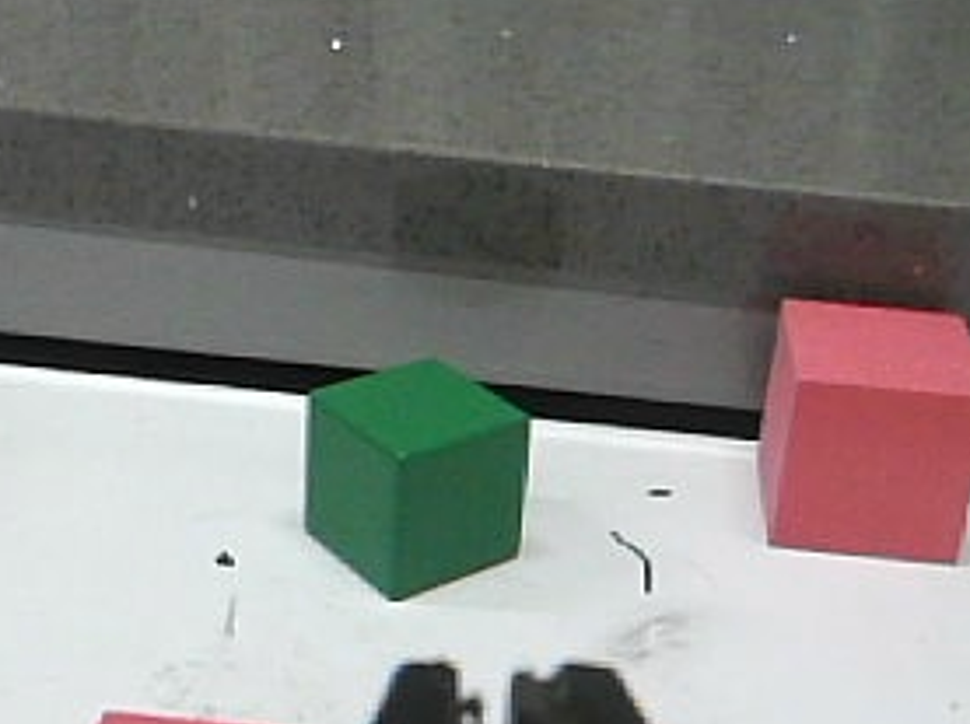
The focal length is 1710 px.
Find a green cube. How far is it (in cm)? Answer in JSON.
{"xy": [418, 456], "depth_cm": 47.7}
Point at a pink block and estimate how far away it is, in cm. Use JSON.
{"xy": [877, 407], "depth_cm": 51.4}
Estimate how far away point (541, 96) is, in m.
0.63
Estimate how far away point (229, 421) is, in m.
0.58
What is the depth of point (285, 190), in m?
0.57
